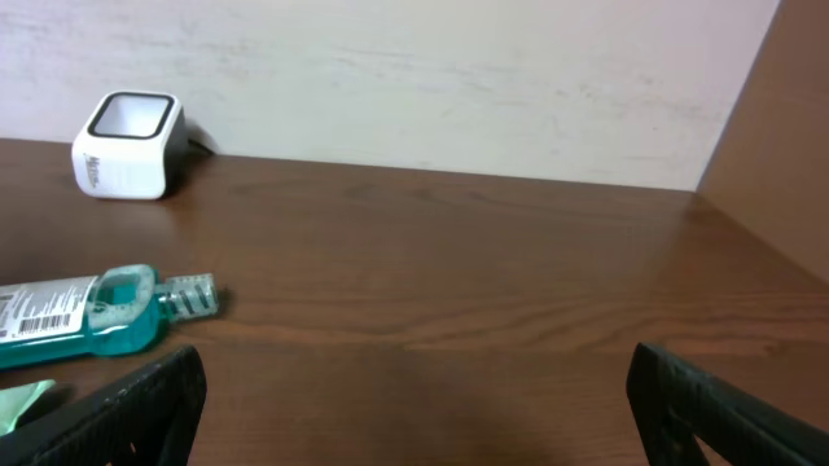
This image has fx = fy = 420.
Is the gripper's horizontal pixel coordinate smaller or larger than the pale green soft packet located at <23, 399>'s, when x is measured from the left edge of the camera image?
=> larger
Which is safer from a crop that removes the bottom part of the photo, the pale green soft packet located at <23, 399> or the bottle located at <101, 316>?
=> the bottle
